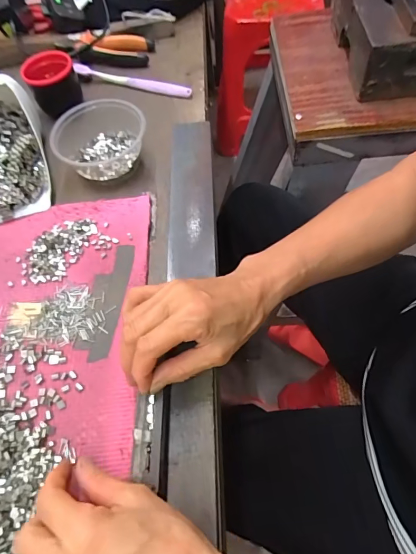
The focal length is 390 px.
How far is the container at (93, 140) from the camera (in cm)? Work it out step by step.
Endpoints: (49, 136), (143, 136)
True size ≈ 11.4 cm
Size in the image = 143 - 49 = 94 px
Distance from the camera = focal length × true size / size in the image = 390 × 11.4 / 94 = 47.3 cm
